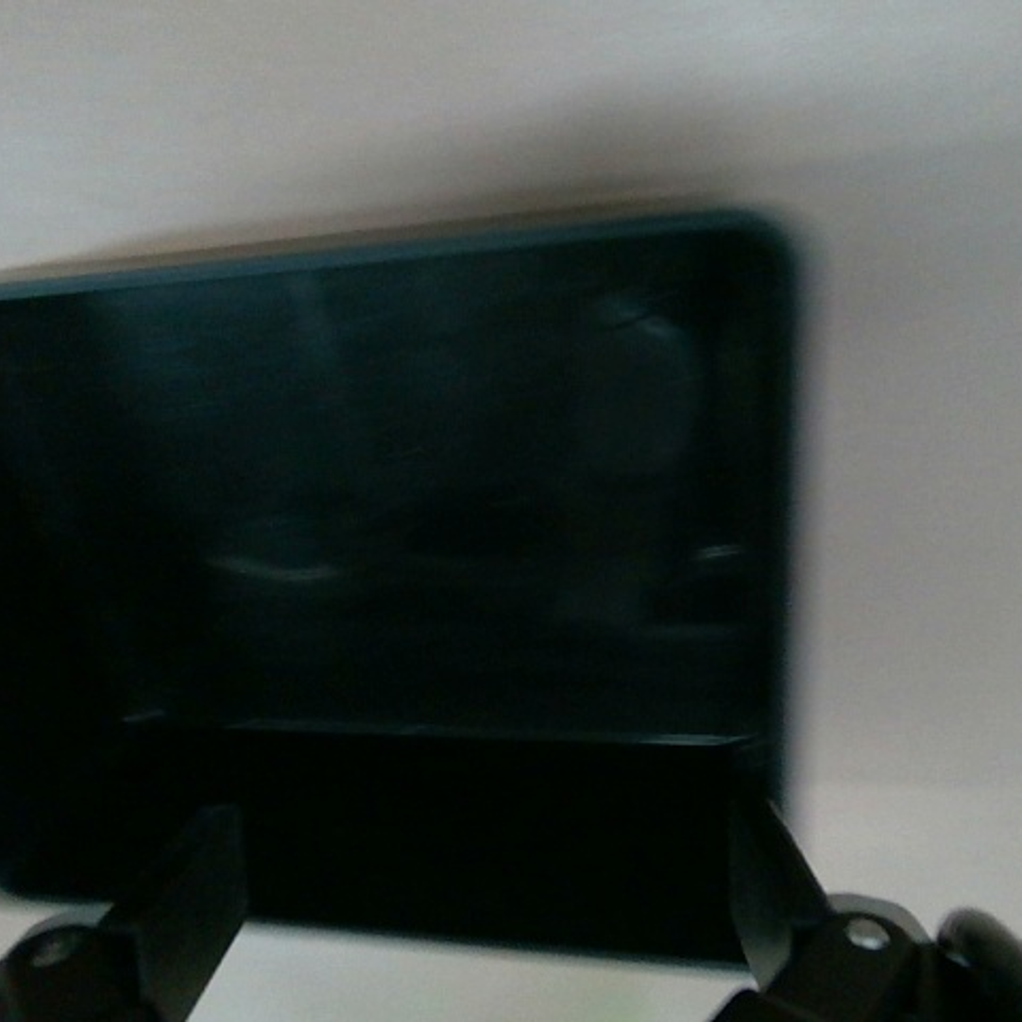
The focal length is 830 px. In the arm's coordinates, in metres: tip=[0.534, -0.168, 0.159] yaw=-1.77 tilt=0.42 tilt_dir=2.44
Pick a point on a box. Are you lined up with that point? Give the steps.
Box: at (345, 575)
Going straight down, the gripper lands at: (597, 478)
Gap right in the image ≈ -0.105 m
Gap up in the image ≈ -0.054 m
Image right, in the arm's axes = (cos(yaw), sin(yaw)) = (cos(-1.77), sin(-1.77)) = (-0.198, -0.980)
Image up, in the arm's axes = (-sin(yaw), cos(yaw)) = (0.980, -0.198)
Move = gap right · image right + gap up · image up = -0.105 · (-0.198, -0.980) + (-0.054) · (0.980, -0.198) = (-0.032, 0.114) m
New position = tip + move = (0.534, -0.168) + (-0.032, 0.114) = (0.502, -0.054) m
Distance to move = √((-0.032)² + 0.114²) = 0.118 m
Lined up (within 0.02 m)? 0.118 ≥ 0.02, so no
